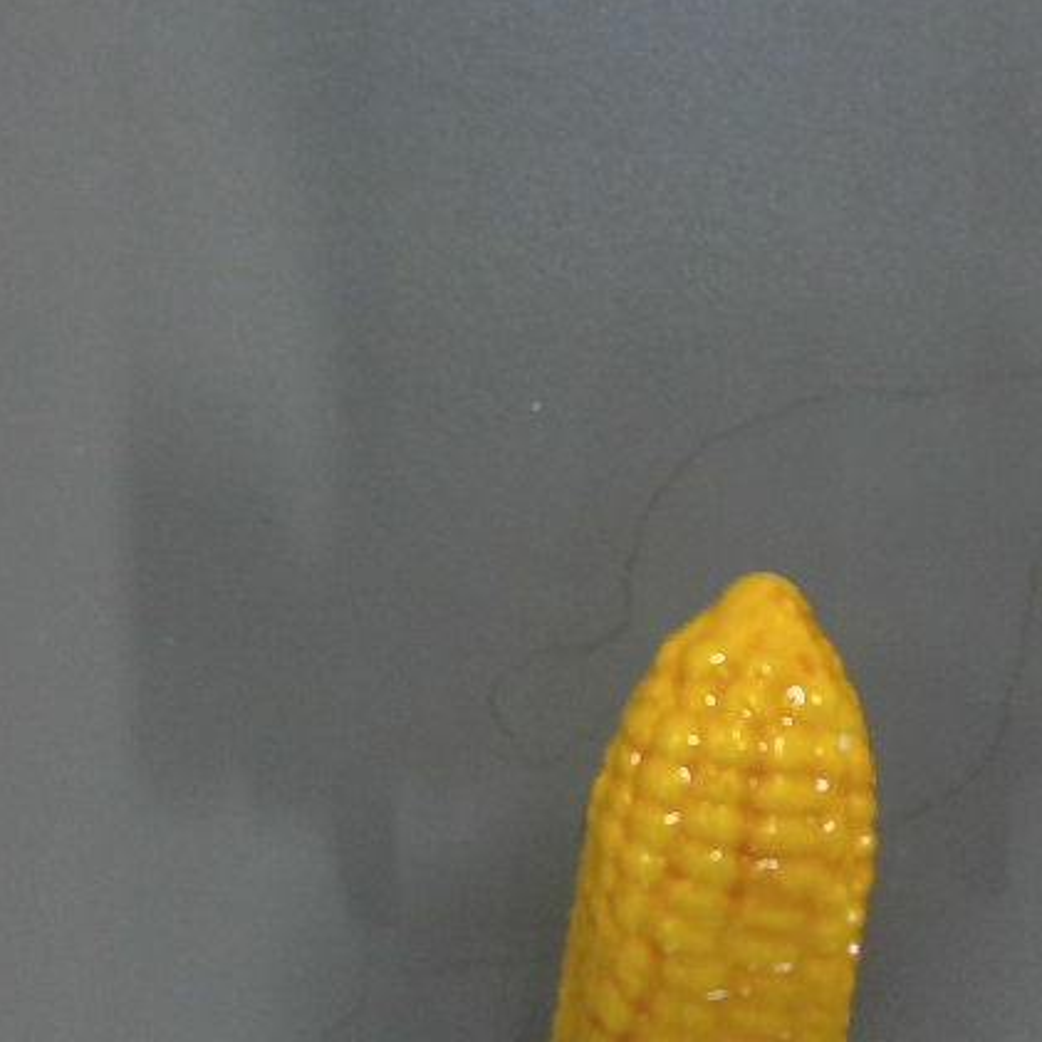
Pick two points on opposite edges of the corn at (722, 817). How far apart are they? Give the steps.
Actual size ≈ 3.6 cm
Opposite edges: (593, 796), (874, 843)
Size in pixels = √((874 − 593)² + (843 − 796)²) = 285 px
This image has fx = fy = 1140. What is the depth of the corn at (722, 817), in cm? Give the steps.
Depth = focal length × actual size ÷ size in pixels = 1140 × 3.6 ÷ 285 = 14.4 cm
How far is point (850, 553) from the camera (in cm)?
17.7
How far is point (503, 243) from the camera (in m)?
0.174
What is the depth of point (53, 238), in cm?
17.5
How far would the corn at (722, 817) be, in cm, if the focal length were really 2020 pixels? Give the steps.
Depth = focal length × actual size ÷ size in pixels = 2020 × 3.6 ÷ 285 = 25.5 cm
